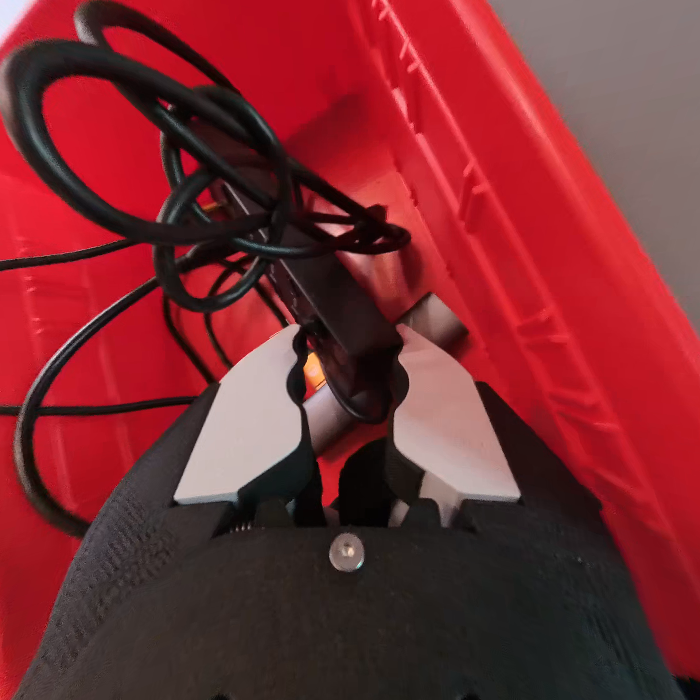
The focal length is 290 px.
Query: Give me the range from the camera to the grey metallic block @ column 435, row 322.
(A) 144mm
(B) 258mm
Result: A
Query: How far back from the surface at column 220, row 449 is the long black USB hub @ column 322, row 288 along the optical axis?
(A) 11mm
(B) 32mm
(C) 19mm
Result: B
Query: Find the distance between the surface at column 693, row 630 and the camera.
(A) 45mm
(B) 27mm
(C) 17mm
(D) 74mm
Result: D
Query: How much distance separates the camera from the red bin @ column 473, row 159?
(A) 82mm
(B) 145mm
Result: A
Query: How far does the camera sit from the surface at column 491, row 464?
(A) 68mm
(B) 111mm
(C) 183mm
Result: A
